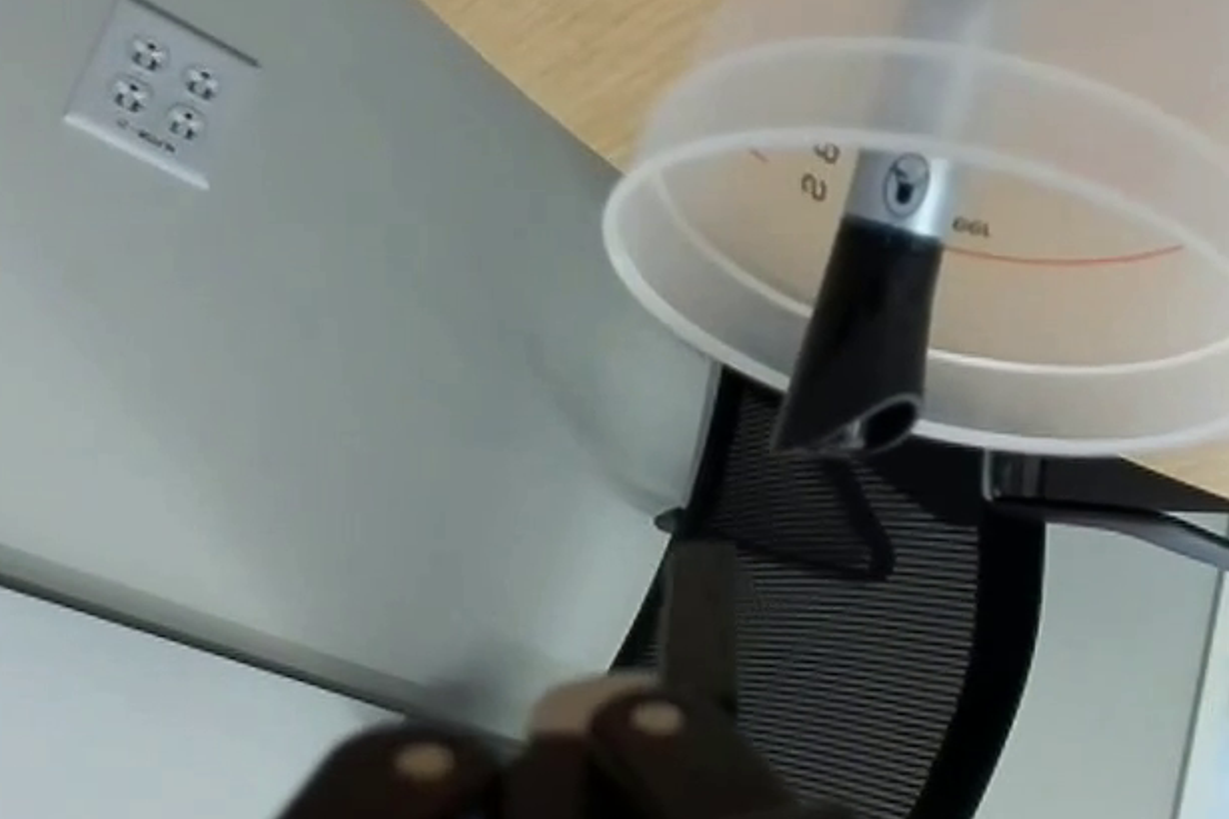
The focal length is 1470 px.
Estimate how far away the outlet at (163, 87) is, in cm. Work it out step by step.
True span ≈ 12.2 cm
Edges: (134, 156), (191, 24)
Apparent span = √((191 − 134)² + (156 − 24)²) = 144 px
Distance from the camera = focal length × true span ÷ apparent span = 1470 × 12.2 ÷ 144 = 124.5 cm
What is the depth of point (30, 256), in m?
1.129
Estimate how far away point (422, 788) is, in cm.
11.1
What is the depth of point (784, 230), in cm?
22.2
